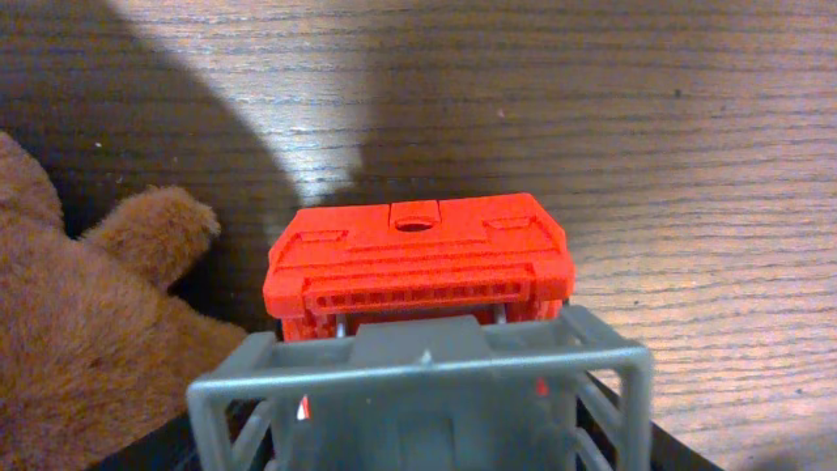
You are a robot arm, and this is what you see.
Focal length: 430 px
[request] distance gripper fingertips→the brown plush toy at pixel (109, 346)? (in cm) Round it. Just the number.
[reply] 6
